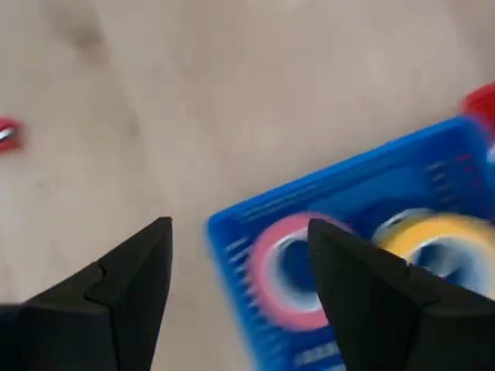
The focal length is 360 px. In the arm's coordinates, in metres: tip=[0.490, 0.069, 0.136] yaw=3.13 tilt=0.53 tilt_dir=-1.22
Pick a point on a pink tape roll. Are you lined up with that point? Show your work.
Pink tape roll: pixel (283, 268)
Where the gripper would land: (262, 229)
Gap right in the image ~ 0.011 m
Gap up in the image ~ -0.022 m
Image right, in the arm's axes = (cos(yaw), sin(yaw)) = (cos(3.13), sin(3.13)) = (-1.000, 0.012)
Image up, in the arm's axes = (-sin(yaw), cos(yaw)) = (-0.012, -1.000)
Move = gap right * image right + gap up * image up = 0.011 * (-1.000, 0.012) + (-0.022) * (-0.012, -1.000) = (-0.011, 0.022) m
Goal = tip + move = (0.490, 0.069) + (-0.011, 0.022) = (0.479, 0.091) m
Distance to move = sqrt((-0.011)**2 + 0.022**2) = 0.025 m
Lined up (within 0.02 m)? 0.025 >= 0.02, so no
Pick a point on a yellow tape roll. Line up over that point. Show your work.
Yellow tape roll: pixel (453, 250)
Where the gripper would land: (262, 229)
Gap right in the image ~ 0.098 m
Gap up in the image ~ -0.011 m
Image right, in the arm's axes = (cos(yaw), sin(yaw)) = (cos(3.13), sin(3.13)) = (-1.000, 0.012)
Image up, in the arm's axes = (-sin(yaw), cos(yaw)) = (-0.012, -1.000)
Move = gap right * image right + gap up * image up = 0.098 * (-1.000, 0.012) + (-0.011) * (-0.012, -1.000) = (-0.098, 0.012) m
Goal = tip + move = (0.490, 0.069) + (-0.098, 0.012) = (0.392, 0.081) m
Distance to move = sqrt((-0.098)**2 + 0.012**2) = 0.099 m
Lined up to begin with (within 0.02 m)? 0.099 >= 0.02, so no
